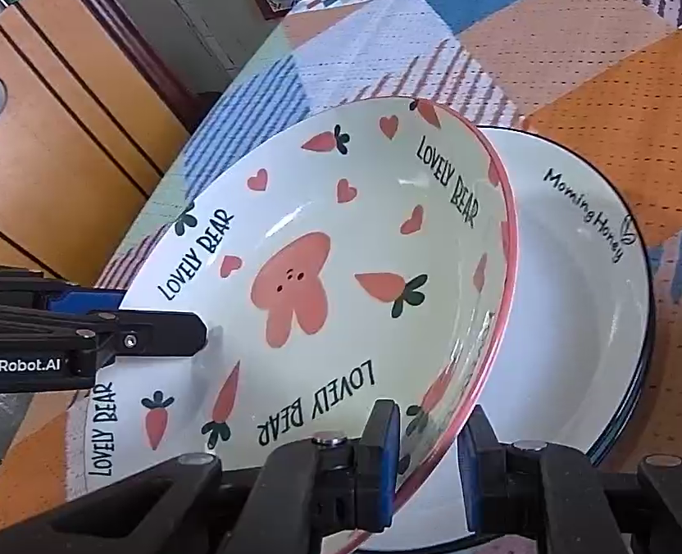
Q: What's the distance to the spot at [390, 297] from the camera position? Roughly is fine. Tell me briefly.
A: Depth: 0.18m.
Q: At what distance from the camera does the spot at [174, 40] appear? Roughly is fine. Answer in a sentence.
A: That's 1.98m.
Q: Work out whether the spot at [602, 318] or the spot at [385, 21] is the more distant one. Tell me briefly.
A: The spot at [385, 21], by depth.
